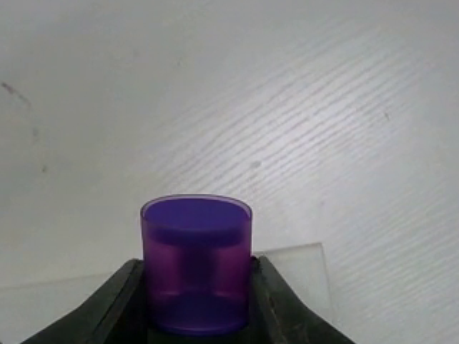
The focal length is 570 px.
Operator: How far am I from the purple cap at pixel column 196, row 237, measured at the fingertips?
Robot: ~2.6 centimeters.
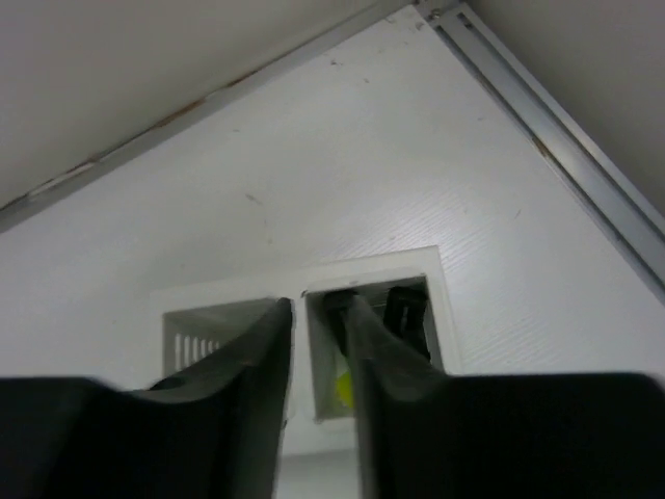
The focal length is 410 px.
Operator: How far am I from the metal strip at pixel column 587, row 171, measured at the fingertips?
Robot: ~35.4 centimeters.
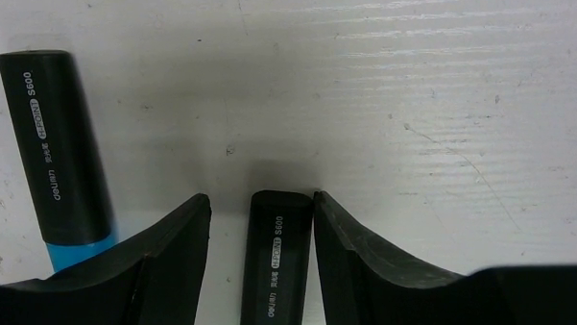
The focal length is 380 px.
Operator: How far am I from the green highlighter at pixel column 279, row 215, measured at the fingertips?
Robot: ~1.2 centimeters.
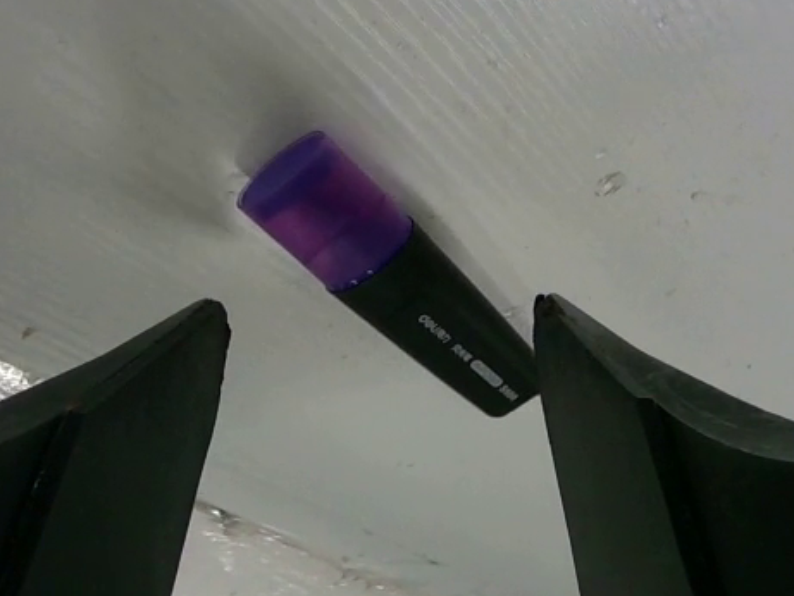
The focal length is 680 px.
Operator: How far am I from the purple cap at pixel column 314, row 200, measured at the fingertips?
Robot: ~2.8 centimeters.
